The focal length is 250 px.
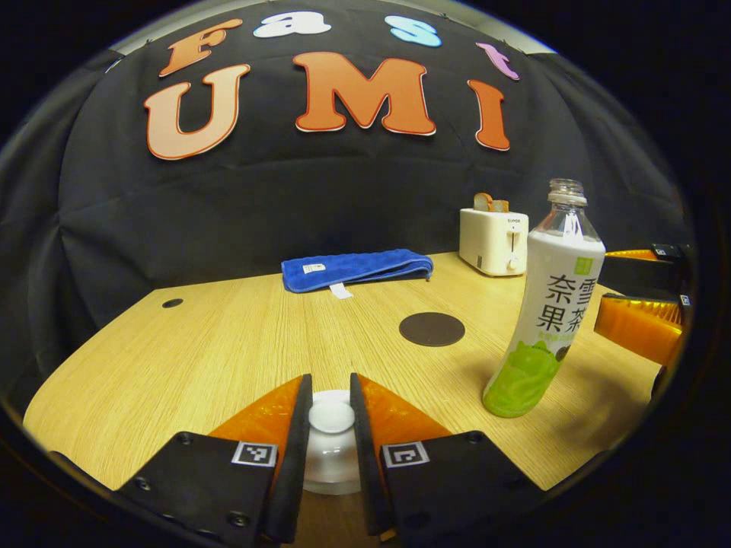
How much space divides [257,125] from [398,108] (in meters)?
0.358

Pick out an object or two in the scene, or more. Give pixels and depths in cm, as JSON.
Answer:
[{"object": "teacup lid", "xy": [331, 417], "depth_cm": 9.9}]

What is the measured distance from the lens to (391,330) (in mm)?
346

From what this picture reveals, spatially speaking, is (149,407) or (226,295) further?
(226,295)

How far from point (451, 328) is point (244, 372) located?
291 millimetres

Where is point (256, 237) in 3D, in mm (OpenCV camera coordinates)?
(-274, -108, 572)

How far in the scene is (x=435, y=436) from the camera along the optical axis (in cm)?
7.8

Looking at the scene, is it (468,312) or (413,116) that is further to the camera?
(413,116)

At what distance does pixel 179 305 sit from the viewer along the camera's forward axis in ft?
1.421

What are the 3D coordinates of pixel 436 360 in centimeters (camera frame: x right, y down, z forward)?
(8.9, 11.5, 26.8)

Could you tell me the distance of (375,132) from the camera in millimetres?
518

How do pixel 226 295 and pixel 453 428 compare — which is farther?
pixel 226 295

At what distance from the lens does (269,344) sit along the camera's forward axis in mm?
314

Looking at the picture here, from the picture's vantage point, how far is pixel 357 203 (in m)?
0.592

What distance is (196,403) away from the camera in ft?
0.585

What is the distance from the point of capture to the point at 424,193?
2.001ft

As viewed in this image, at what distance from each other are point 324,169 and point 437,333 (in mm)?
481

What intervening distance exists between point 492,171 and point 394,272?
0.486 metres
